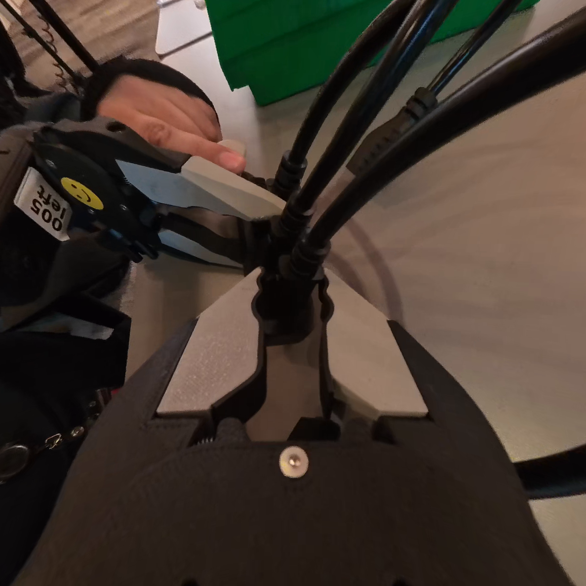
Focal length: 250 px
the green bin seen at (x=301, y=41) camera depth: 0.218 m.
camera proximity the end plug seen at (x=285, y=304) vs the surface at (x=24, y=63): The end plug seen at (x=285, y=304).
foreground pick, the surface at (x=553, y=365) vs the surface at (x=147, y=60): The surface at (x=553, y=365).
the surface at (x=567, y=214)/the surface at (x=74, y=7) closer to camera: The surface at (x=567, y=214).
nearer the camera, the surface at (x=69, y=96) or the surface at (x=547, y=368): The surface at (x=547, y=368).
